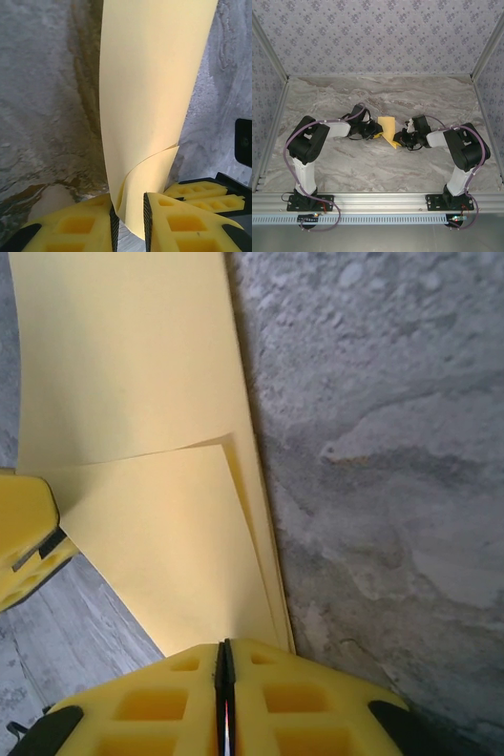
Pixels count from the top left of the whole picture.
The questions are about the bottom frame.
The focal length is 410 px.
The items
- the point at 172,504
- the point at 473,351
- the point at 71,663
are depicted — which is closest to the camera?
the point at 473,351

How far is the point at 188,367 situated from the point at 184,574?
0.047 metres

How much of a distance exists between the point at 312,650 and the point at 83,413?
0.085 m

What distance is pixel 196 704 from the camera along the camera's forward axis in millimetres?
63

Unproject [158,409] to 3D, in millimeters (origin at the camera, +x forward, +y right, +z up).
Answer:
(87, -20, 20)

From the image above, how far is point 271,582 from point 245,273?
54 mm

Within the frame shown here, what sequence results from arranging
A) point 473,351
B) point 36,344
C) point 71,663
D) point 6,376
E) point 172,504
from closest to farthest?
point 473,351
point 172,504
point 36,344
point 6,376
point 71,663

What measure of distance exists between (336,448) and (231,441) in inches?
0.83

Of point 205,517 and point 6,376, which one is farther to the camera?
point 6,376

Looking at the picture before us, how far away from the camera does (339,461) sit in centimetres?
6.2

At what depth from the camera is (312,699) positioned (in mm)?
67

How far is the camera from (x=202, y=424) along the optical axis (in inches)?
3.09

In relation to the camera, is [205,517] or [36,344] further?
[36,344]

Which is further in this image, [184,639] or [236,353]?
[184,639]

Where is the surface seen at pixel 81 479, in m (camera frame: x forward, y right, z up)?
(0.118, -0.051, 0.007)

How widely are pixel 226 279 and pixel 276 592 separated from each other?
56 mm

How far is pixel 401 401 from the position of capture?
0.052 meters

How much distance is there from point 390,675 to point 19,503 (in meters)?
0.096

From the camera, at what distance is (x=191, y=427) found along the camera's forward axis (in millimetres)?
81

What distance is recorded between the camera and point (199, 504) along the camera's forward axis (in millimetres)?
85

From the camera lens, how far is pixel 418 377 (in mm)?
50

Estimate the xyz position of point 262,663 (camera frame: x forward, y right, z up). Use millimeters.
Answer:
(78, 2, -30)

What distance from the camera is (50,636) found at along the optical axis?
325mm
